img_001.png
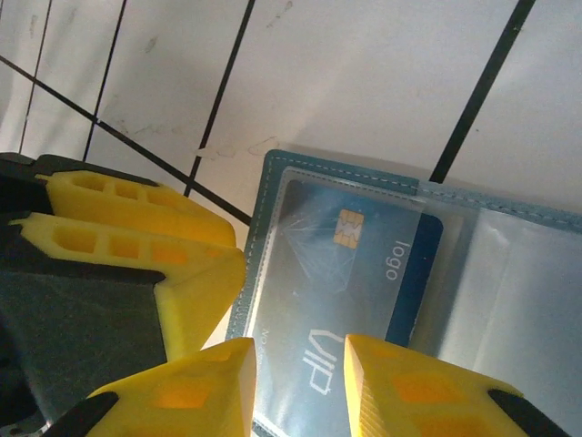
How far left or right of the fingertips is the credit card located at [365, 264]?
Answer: 0.020 m to the right
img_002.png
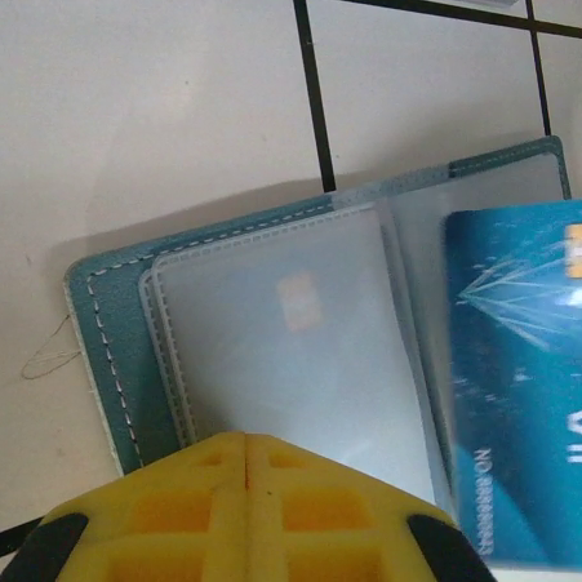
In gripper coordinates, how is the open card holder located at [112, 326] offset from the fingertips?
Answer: 0.022 m to the left, 0.025 m up, 0.006 m forward
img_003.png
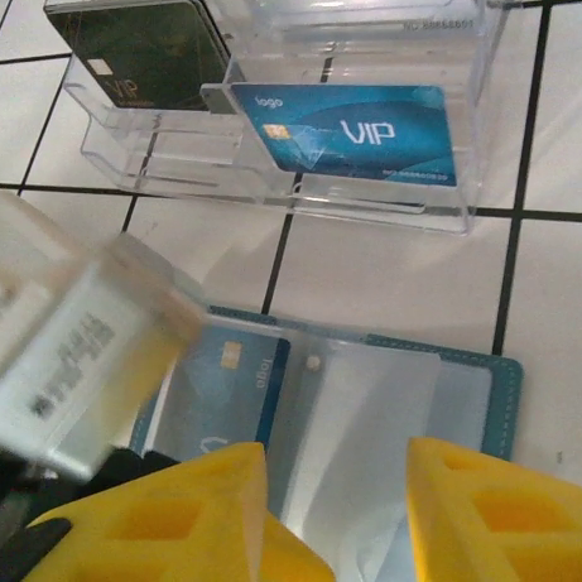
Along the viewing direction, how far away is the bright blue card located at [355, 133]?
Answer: 0.193 m
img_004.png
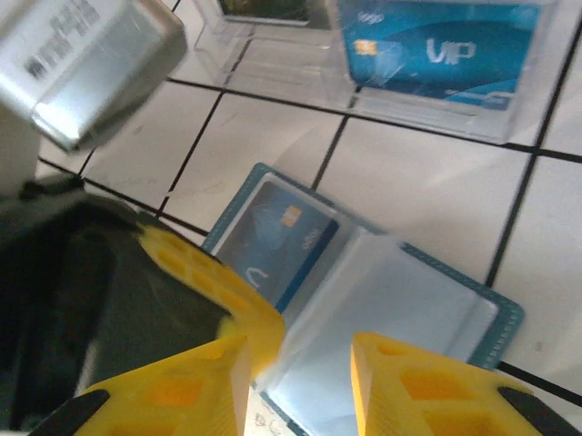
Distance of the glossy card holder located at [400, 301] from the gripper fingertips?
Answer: 0.085 m
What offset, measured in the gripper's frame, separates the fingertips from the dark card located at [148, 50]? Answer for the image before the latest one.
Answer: 0.079 m to the left, 0.067 m up, 0.170 m forward
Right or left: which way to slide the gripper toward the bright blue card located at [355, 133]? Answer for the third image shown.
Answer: right
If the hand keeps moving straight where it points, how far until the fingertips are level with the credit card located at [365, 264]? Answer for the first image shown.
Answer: 0.023 m
